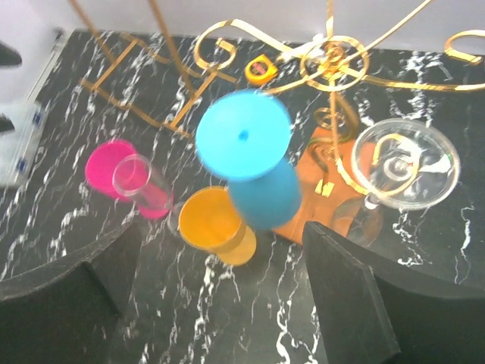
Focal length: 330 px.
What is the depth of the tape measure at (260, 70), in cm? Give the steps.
Physical size ≈ 6.2 cm
Opposite edges: (248, 81), (271, 62)
Size in pixels = √((271 - 248)² + (81 - 62)²) = 30 px
Distance = focal length × physical size / size in pixels = 330 × 6.2 / 30 = 68.2 cm
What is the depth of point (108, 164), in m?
0.53
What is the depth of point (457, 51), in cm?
61.4
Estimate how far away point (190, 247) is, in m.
0.59
